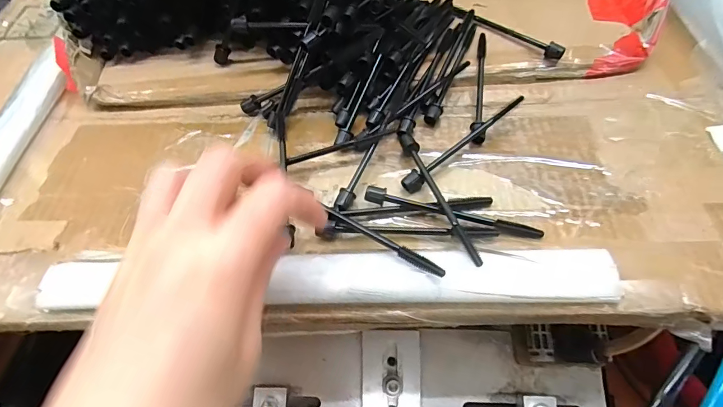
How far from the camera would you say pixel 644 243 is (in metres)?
0.224

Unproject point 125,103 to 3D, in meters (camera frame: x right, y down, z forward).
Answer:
(-0.174, -0.074, 0.306)

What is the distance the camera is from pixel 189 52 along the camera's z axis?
324mm

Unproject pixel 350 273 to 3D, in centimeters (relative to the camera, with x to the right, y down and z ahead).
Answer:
(-0.6, 3.5, 20.9)

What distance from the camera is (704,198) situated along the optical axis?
0.242m

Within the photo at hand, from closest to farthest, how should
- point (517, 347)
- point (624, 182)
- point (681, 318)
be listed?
point (681, 318) < point (624, 182) < point (517, 347)

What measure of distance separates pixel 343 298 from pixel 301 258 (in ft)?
0.101

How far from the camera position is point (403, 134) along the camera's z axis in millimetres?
267

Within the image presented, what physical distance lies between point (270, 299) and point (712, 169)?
273mm

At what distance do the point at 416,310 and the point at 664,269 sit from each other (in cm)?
13.0

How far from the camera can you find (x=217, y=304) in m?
0.133

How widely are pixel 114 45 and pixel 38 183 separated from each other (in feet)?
0.385

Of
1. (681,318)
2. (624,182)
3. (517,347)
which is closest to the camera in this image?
(681,318)

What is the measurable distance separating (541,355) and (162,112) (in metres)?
0.312

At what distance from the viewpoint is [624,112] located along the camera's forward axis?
28.2 cm

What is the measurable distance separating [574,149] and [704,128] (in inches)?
3.52

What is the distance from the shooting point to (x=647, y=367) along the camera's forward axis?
12.42 inches

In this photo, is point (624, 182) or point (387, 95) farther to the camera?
point (387, 95)

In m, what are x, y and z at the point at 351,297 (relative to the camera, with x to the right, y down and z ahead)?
(-0.005, 0.047, 0.206)

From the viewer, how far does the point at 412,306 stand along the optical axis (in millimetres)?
210

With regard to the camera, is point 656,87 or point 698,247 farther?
point 656,87

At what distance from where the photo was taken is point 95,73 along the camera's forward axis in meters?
0.316

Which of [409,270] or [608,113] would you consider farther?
[608,113]
